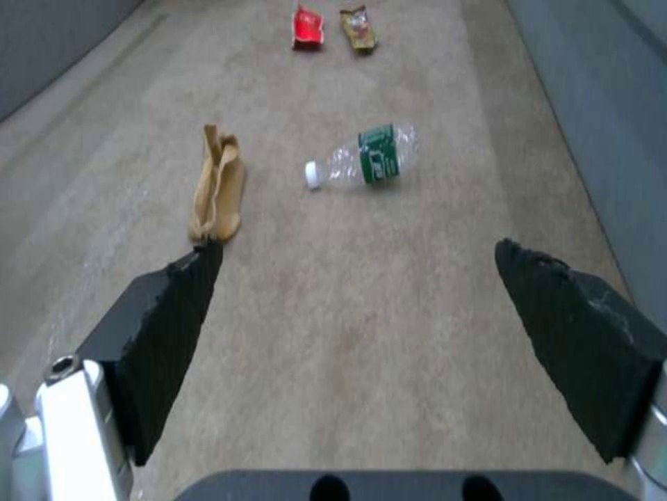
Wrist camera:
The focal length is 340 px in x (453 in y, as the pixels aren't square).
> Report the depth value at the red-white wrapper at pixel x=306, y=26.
It's 86.4 cm away.
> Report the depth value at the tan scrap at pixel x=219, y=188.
It's 53.3 cm away.
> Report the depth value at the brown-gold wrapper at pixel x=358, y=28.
It's 88.4 cm away.
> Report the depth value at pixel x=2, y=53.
It's 81.8 cm away.
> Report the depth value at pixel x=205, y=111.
It's 75.0 cm away.
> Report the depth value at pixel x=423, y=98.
It's 68.3 cm away.
